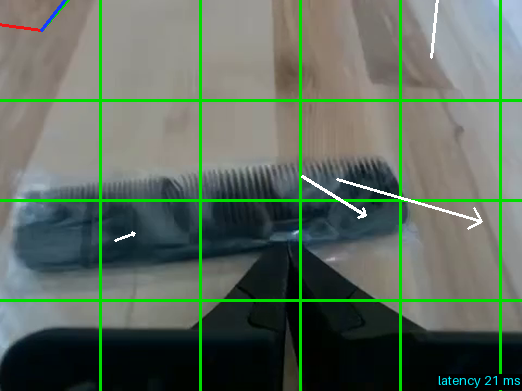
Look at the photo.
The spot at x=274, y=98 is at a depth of 14.4cm.
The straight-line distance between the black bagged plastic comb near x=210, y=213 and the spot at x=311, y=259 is 3.8cm.
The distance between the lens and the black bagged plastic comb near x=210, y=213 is 11.3cm.
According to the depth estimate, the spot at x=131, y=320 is 9.6cm from the camera.
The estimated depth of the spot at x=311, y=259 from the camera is 9.1cm.
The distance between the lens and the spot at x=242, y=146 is 13.0cm.
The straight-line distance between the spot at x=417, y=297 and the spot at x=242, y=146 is 7.6cm.
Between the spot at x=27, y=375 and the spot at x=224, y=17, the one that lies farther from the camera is the spot at x=224, y=17.
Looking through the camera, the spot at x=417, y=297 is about 10.8cm away.
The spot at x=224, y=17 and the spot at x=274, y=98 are 5.6cm apart.
